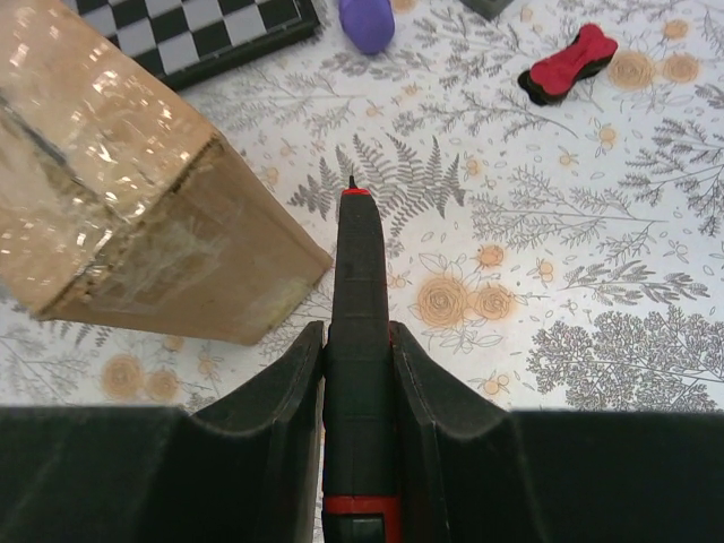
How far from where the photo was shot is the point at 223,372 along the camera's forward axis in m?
0.381

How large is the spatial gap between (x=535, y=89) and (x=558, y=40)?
59mm

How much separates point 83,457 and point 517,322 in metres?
0.357

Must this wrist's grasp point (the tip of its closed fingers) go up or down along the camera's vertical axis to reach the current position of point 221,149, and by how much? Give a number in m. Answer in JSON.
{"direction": "up", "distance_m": 0.070}

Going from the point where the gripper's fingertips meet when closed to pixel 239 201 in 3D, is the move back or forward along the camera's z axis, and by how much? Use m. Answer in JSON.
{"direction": "forward", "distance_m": 0.062}

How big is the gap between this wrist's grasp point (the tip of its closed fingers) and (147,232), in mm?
95

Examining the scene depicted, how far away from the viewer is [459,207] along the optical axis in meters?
0.383

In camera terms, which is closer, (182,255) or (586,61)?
(182,255)

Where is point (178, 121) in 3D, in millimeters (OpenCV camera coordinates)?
(-75, -63, 181)

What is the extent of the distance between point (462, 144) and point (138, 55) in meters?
0.330

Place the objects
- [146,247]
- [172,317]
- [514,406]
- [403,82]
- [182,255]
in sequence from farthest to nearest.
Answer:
[403,82] → [514,406] → [172,317] → [182,255] → [146,247]

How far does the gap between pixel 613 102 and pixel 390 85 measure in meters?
0.197

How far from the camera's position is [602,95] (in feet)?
1.265

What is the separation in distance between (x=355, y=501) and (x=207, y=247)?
16.0 cm

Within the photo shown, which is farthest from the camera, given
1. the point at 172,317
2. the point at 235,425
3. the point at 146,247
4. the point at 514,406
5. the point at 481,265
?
the point at 481,265

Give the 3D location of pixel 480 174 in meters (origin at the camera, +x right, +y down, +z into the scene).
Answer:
(0.102, -0.088, 0.386)

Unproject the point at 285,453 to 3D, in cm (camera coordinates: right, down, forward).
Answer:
(-1.2, 2.8, 6.9)

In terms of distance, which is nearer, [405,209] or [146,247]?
[146,247]

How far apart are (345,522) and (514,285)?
0.304m

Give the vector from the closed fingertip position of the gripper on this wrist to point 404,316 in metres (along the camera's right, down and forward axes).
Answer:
(0.036, 0.014, 0.221)

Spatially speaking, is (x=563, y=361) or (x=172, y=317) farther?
(x=563, y=361)

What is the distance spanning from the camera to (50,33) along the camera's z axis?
0.659ft

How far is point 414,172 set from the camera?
39.5 cm

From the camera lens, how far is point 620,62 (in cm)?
39.0

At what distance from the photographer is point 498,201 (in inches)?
14.93

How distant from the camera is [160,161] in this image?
0.177 metres

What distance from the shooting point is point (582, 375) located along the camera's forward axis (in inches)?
13.48
